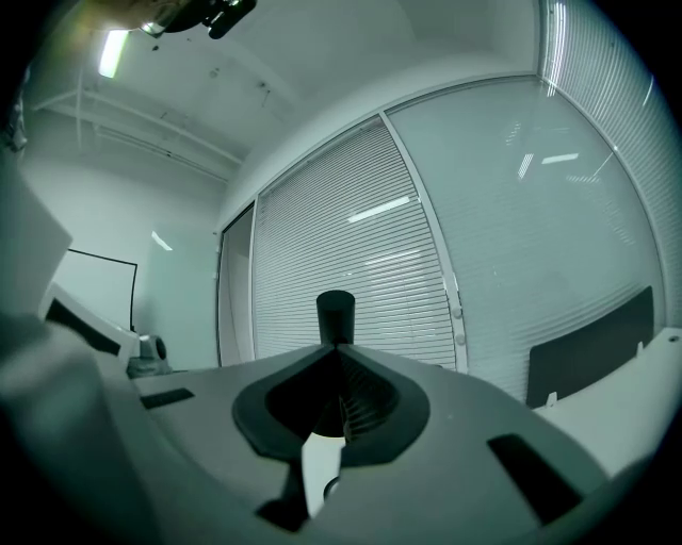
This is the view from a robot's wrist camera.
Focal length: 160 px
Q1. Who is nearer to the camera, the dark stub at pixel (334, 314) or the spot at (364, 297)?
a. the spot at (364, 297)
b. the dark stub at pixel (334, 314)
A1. b

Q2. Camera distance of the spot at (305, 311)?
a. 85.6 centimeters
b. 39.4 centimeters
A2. a

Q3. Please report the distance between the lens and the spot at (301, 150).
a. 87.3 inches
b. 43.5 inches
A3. b

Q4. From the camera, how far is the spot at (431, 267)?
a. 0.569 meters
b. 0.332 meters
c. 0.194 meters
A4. a

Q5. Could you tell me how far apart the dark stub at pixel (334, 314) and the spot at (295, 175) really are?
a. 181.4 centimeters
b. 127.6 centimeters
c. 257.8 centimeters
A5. b

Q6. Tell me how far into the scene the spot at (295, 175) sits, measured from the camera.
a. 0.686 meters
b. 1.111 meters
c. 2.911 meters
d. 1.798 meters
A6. b

